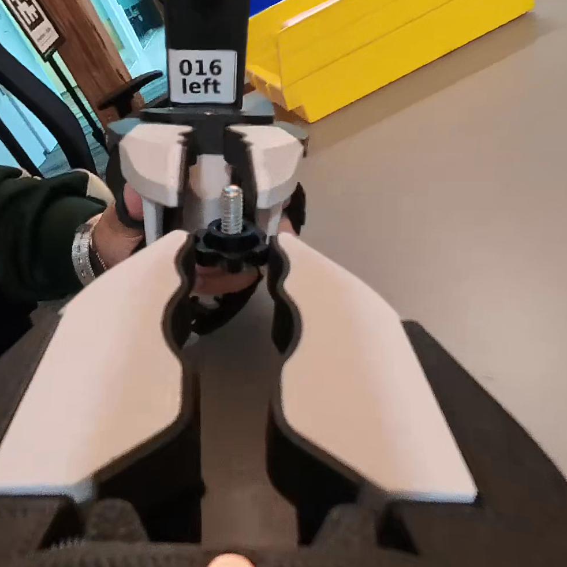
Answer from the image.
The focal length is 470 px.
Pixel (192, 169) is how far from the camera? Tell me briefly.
Roughly 232 millimetres from the viewpoint.
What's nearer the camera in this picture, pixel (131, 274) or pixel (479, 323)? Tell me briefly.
Pixel (131, 274) is closer.
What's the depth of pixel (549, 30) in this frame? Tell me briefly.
462 millimetres, roughly.
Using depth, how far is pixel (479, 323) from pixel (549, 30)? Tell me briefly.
Approximately 381 millimetres.
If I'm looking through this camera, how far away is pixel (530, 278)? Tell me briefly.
About 243 millimetres.
